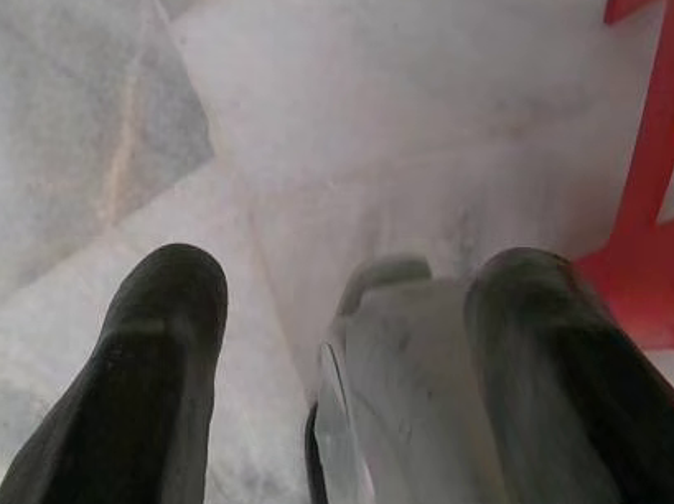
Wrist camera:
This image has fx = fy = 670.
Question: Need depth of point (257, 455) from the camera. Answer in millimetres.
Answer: Depth: 560 mm.

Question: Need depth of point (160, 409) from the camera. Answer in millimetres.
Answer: Depth: 63 mm.

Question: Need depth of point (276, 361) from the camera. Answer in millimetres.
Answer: Depth: 570 mm.

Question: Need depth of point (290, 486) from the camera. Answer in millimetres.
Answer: Depth: 558 mm.

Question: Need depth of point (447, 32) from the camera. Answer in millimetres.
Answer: Depth: 620 mm.

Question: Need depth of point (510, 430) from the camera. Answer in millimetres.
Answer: Depth: 80 mm.

